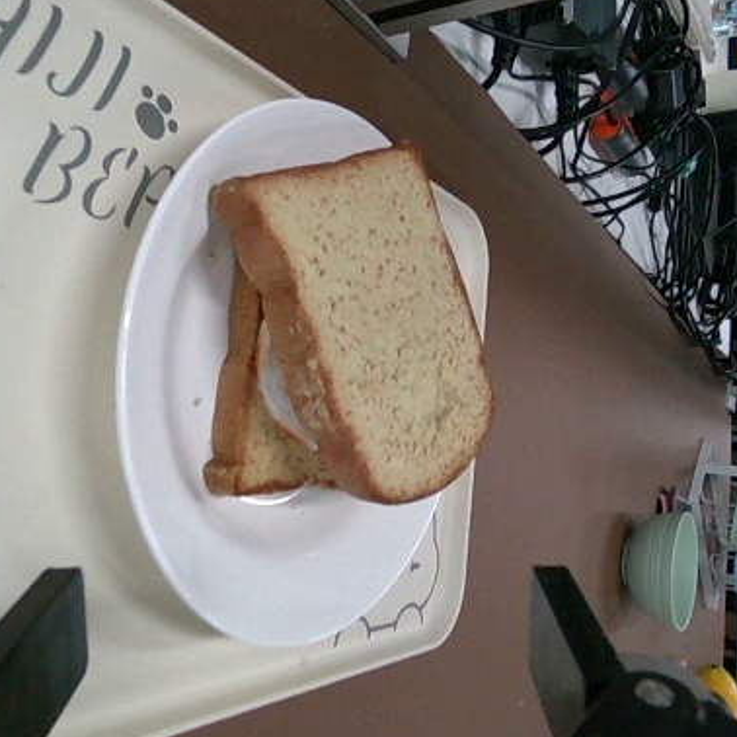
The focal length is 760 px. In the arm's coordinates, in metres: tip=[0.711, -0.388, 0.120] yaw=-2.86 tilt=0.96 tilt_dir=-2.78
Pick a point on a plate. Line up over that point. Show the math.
Plate: at (283, 572)
Going straight down, the gripper lands at: (9, 500)
Gap right in the picture ≈ 0.124 m
Gap up in the picture ≈ -0.062 m
Picture right, in the arm's axes = (cos(yaw), sin(yaw)) = (cos(-2.86), sin(-2.86)) = (-0.961, -0.278)
Picture up, in the arm's axes = (-sin(yaw), cos(yaw)) = (0.278, -0.961)
Move = gap right · picture right + gap up · picture up = 0.124 · (-0.961, -0.278) + (-0.062) · (0.278, -0.961) = (-0.136, 0.025) m
New position = tip + move = (0.711, -0.388) + (-0.136, 0.025) = (0.575, -0.363) m
Distance to move = √((-0.136)² + 0.025²) = 0.138 m
Lined up before the move (within 0.02 m)? 0.138 ≥ 0.02, so no
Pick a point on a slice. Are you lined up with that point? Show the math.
Slice: at (340, 240)
Going straight down, the gripper lands at: (9, 500)
Gap right in the picture ≈ 0.105 m
Gap up in the picture ≈ 0.081 m
Picture right, in the arm's axes = (cos(yaw), sin(yaw)) = (cos(-2.86), sin(-2.86)) = (-0.961, -0.278)
Picture up, in the arm's axes = (-sin(yaw), cos(yaw)) = (0.278, -0.961)
Move = gap right · picture right + gap up · picture up = 0.105 · (-0.961, -0.278) + 0.081 · (0.278, -0.961) = (-0.078, -0.107) m
New position = tip + move = (0.711, -0.388) + (-0.078, -0.107) = (0.633, -0.495) m
Distance to move = √((-0.078)² + (-0.107)²) = 0.132 m
Lined up (within 0.02 m)? 0.132 ≥ 0.02, so no
